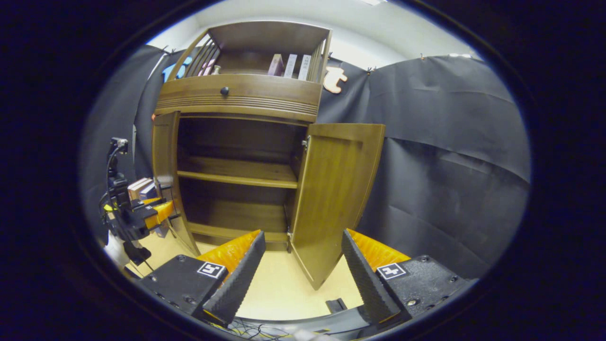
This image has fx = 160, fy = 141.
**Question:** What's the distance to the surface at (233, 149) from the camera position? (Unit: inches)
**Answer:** I'd estimate 25.2 inches.

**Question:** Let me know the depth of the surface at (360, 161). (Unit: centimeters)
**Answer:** Somewhere near 21.0 centimeters.

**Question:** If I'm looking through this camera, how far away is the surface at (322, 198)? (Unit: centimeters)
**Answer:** 32.5 centimeters or so.

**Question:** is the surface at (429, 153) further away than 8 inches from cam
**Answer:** yes

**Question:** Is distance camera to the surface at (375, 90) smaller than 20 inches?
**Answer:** no

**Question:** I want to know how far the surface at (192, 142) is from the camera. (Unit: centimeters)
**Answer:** Approximately 56.3 centimeters.

